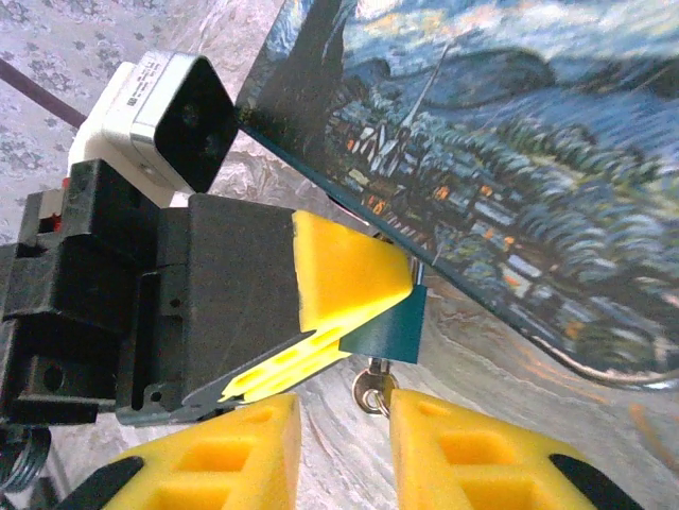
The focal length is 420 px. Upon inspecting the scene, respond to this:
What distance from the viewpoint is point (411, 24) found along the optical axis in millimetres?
109

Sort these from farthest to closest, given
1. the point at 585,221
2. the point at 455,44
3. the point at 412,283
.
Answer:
the point at 412,283
the point at 455,44
the point at 585,221

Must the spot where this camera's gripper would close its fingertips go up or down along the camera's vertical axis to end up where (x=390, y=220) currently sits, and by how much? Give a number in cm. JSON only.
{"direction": "up", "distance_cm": 4.4}

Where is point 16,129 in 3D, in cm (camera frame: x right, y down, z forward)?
(-43.1, -16.8, 54.5)

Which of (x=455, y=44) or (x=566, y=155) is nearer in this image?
(x=566, y=155)

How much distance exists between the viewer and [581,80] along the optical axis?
0.242 feet

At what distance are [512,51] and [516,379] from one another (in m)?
0.104

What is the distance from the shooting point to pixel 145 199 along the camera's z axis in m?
0.129

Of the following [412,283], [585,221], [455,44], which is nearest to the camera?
[585,221]

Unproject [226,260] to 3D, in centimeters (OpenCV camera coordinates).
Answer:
(-3.1, 0.1, 11.4)

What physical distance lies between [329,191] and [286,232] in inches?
0.65

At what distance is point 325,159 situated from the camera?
0.396 ft

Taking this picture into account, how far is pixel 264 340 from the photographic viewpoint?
10.4cm

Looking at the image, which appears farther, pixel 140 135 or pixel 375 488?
pixel 375 488

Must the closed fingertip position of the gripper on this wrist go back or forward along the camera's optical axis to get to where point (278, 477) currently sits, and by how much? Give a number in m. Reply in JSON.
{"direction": "back", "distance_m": 0.025}

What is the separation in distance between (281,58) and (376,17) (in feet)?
0.155

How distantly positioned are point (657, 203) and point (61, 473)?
0.533 meters

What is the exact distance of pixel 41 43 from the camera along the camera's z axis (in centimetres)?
55.1

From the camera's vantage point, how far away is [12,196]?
551 mm

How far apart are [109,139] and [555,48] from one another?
0.142 m

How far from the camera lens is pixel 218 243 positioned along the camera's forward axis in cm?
11.6

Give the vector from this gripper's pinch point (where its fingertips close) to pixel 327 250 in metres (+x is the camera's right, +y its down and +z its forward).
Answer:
(-0.005, -0.037, 0.020)

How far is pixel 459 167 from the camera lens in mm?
88

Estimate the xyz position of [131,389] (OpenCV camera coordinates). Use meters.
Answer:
(-0.056, 0.036, 0.111)

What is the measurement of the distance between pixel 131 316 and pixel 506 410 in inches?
4.87

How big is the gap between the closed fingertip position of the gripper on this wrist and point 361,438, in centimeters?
9.5
